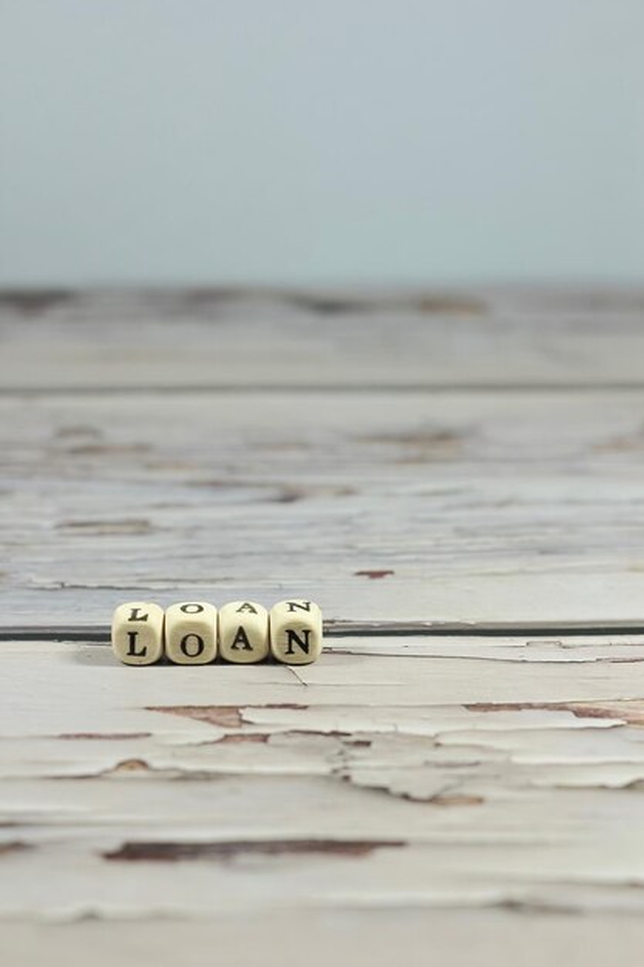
Prompt: Is the cube with black letter at pixel (295, 632) small enough across to fit a 20 mm opening? Write 1 for yes and 0 for no.
Response: 1

Prompt: Compute the real length of the row of cubes. Use mm. Reply in plain English.
Response: About 40 mm, I think.

Prompt: Distance of the row of cubes from the lens? Use mm. Reply in plain English.
Response: Somewhere near 313 mm.

Prompt: need width of the wooden cube at pixel (138, 632)
Use mm. Reply in plain English.
Response: Somewhere near 10 mm.

Prompt: What depth would a depth sensor at the camera report for the cube with black letter at pixel (295, 632)? Use mm. Reply in plain English.
Response: Depth: 312 mm.

Prompt: Could you work out the distance between the cube with black letter at pixel (295, 632) and the wooden cube at pixel (138, 632)? Use mm. Reply in plain English.
Response: Somewhere around 30 mm.

